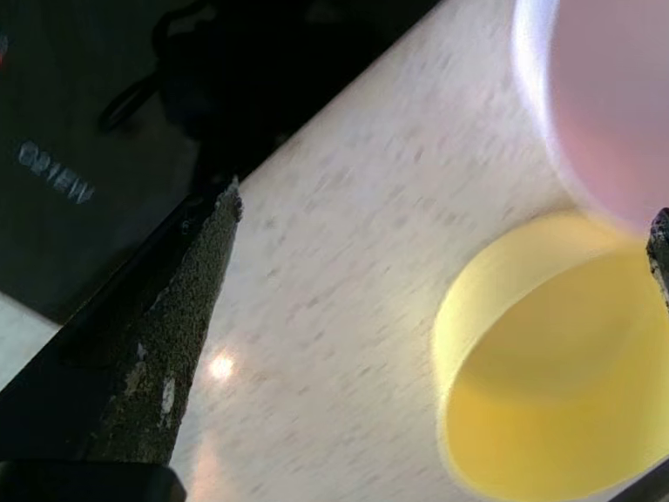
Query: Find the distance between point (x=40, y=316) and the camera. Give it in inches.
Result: Approx. 7.6 in.
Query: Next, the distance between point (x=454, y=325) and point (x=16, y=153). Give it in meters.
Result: Approx. 0.144 m.
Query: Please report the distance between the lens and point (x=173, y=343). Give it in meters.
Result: Approx. 0.098 m.
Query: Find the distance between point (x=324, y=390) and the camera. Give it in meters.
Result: Approx. 0.237 m.
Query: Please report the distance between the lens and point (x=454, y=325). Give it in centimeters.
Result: Approx. 19.7 cm.
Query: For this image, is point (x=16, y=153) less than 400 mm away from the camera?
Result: Yes.
